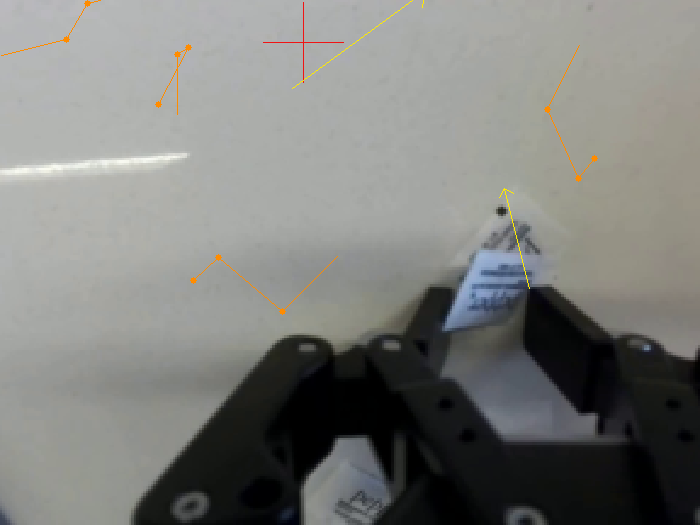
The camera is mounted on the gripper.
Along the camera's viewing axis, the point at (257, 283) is 6 inches out.
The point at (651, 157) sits 6 inches from the camera.
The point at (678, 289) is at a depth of 6 inches.
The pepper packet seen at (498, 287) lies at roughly 6 inches from the camera.
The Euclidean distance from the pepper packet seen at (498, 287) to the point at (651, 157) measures 2 inches.
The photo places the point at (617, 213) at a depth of 6 inches.
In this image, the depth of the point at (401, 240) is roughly 6 inches.
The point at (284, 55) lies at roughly 6 inches from the camera.
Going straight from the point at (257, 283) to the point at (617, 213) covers 4 inches.
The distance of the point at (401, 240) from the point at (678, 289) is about 4 inches.
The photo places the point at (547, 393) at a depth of 5 inches.
